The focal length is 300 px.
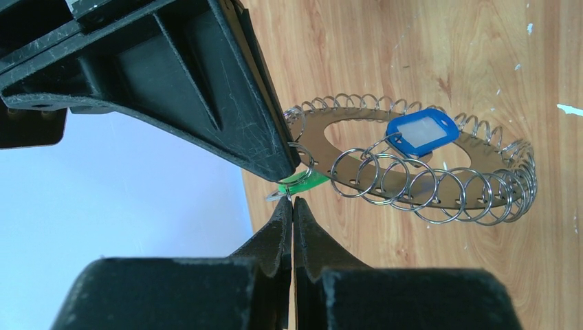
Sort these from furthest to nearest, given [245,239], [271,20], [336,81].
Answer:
[245,239], [271,20], [336,81]

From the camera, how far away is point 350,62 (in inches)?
14.03

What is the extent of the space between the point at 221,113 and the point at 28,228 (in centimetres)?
59.7

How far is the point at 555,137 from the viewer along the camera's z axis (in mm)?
212

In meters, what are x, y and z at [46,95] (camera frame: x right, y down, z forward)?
(-0.099, -0.029, 0.116)

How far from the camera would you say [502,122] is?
0.24 m

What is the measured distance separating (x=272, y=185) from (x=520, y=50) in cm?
43.8

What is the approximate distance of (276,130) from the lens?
0.12m

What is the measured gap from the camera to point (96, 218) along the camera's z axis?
1.849 ft

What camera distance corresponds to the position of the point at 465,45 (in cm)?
24.8

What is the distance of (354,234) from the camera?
1.359ft

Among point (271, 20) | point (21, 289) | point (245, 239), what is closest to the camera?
point (271, 20)

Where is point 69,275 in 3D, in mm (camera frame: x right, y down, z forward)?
(-420, 198, 542)

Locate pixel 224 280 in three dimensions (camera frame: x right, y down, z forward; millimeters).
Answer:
(-8, 12, 32)

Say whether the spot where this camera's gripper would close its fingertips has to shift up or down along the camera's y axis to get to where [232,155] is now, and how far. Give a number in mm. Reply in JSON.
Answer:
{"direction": "up", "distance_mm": 23}

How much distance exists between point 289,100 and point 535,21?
0.32 m

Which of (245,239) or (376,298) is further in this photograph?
(245,239)

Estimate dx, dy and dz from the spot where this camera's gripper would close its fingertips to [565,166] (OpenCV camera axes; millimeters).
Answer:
(194, -19, 61)

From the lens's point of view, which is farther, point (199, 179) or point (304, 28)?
point (199, 179)

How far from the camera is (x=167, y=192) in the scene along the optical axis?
24.90 inches

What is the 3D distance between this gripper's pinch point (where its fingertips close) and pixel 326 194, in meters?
0.30

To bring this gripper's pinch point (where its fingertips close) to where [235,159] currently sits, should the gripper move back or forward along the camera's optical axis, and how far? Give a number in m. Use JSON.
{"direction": "back", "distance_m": 0.024}

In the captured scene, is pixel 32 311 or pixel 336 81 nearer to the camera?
pixel 336 81

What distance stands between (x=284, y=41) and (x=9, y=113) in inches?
14.50

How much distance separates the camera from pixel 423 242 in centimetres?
32.3

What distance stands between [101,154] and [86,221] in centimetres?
12.9
